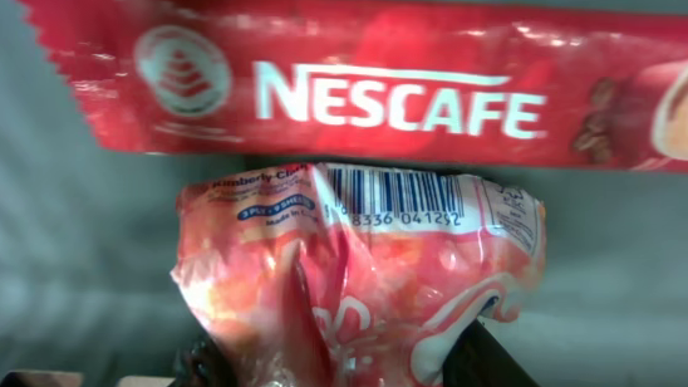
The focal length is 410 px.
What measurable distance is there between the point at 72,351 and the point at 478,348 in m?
0.108

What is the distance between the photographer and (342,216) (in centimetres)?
7.1

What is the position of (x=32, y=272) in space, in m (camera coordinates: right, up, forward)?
(-0.084, -0.021, 0.112)

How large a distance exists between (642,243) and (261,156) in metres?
0.087

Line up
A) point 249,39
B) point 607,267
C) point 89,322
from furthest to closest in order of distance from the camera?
point 89,322 → point 607,267 → point 249,39

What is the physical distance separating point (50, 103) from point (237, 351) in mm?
60

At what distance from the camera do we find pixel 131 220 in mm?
98

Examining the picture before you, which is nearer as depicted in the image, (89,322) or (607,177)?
(607,177)

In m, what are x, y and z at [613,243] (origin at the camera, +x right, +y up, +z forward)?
(0.061, -0.011, 0.091)

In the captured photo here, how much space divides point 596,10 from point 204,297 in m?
0.078

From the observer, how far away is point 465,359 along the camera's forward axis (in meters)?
0.069

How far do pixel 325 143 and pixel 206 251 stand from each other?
2.8 centimetres

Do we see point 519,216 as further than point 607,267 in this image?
No

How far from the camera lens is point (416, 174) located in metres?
0.075

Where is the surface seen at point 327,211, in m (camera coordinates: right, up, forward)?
(-0.003, -0.003, 0.072)

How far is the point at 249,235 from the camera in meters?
0.071

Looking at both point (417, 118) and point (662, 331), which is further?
point (662, 331)

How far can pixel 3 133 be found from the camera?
8.6cm

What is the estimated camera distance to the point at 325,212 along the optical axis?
7.2 centimetres

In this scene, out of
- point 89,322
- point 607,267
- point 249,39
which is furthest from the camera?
point 89,322

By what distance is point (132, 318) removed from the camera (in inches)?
4.55

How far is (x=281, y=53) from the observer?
62mm
